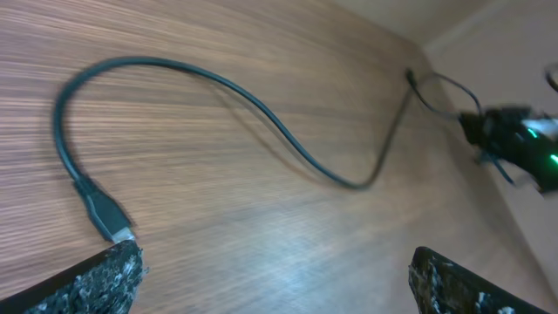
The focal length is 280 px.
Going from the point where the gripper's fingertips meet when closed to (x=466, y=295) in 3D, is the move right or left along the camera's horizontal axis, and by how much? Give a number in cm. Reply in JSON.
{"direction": "right", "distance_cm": 4.7}

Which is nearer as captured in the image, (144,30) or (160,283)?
(160,283)

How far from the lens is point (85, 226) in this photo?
6.18 inches

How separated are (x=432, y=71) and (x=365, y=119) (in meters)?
0.448

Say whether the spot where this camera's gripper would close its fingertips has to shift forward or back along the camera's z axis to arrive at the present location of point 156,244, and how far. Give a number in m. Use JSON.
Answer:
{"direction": "forward", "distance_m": 0.080}

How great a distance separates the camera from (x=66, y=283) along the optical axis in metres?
0.063

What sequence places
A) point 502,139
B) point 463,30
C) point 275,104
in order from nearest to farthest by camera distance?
point 275,104
point 502,139
point 463,30

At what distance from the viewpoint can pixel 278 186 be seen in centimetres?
25.5

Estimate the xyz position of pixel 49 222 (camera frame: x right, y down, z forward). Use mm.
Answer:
(-122, 34, 148)

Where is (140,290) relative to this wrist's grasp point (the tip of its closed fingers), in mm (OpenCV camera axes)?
(-79, 42, 65)

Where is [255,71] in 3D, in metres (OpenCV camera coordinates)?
(-0.025, -0.091, 0.300)

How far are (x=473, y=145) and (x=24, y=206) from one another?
1.939 feet

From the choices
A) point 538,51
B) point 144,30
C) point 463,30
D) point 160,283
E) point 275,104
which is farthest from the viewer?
point 463,30

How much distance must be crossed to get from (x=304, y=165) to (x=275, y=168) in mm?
39

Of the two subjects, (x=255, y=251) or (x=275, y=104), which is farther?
(x=275, y=104)

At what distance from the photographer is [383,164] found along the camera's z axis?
38.1 centimetres

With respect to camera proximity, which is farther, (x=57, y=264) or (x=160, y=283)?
(x=160, y=283)

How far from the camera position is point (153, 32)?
0.239 meters

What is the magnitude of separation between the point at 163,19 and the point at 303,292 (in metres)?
0.265

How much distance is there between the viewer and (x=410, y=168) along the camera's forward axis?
42.6 centimetres

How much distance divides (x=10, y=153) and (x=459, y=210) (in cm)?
56.2

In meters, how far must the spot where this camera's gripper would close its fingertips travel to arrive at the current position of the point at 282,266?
0.139

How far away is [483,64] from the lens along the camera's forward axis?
675 millimetres

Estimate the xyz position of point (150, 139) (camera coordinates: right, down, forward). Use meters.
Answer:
(-0.092, -0.013, 0.200)

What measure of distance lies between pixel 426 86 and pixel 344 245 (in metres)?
0.517

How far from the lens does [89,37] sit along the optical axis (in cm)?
20.4

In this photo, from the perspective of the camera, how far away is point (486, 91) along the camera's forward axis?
0.673 m
